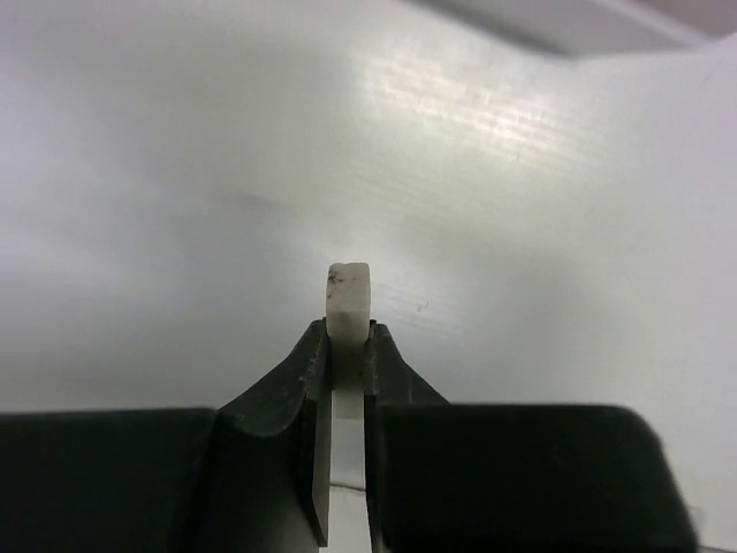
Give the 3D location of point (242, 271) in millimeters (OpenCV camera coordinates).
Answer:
(-63, -3, 217)

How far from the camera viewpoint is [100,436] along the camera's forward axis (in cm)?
3.3

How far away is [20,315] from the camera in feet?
0.701

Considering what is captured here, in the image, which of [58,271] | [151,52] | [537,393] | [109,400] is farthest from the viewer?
[537,393]

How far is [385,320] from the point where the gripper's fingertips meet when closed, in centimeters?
8.7

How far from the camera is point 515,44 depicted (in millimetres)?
191

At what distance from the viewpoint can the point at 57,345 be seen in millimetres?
221

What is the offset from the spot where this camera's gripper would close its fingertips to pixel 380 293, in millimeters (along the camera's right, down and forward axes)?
(11, -10, 79)

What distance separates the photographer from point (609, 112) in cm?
20.6

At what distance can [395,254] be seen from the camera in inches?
8.73

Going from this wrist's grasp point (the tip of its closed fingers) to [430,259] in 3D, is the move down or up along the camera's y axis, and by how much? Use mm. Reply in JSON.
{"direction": "up", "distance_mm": 27}

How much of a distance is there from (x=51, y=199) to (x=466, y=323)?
0.672 ft

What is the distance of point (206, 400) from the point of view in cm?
24.2

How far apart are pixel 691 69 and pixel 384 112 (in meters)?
0.142

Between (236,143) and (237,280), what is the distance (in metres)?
0.064

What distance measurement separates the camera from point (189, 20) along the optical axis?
0.176 meters

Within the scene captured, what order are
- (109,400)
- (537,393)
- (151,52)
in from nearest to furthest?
(151,52), (109,400), (537,393)

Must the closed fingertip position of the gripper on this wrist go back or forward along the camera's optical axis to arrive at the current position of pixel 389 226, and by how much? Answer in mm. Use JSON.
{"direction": "forward", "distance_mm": 67}

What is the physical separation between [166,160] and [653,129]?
0.224 m

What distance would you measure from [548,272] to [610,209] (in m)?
0.043

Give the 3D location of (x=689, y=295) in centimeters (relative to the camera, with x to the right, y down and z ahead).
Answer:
(17.6, 1.0, 24.9)

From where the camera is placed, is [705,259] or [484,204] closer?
[484,204]

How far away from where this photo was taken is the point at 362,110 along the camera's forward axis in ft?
0.641

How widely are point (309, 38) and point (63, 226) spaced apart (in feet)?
0.447

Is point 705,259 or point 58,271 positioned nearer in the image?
point 58,271

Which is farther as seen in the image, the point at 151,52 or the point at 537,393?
the point at 537,393

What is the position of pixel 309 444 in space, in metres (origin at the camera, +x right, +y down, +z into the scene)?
(-0.012, 0.032, 0.085)
